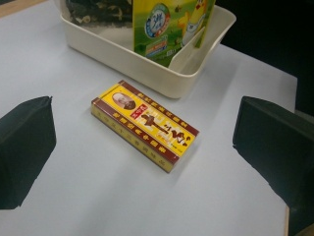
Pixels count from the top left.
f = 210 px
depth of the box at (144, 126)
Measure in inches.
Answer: 9.6 inches
